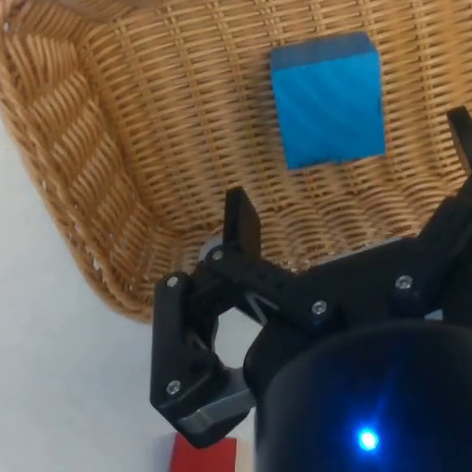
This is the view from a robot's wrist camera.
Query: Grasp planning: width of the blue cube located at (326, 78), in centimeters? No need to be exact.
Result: I'd put it at 5 cm.
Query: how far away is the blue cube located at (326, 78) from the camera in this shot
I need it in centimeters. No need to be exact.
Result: Looks like 27 cm.
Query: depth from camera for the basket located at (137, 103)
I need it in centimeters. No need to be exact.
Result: The camera is 33 cm from the basket located at (137, 103).
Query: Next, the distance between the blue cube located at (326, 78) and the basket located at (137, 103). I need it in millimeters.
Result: Somewhere around 117 mm.
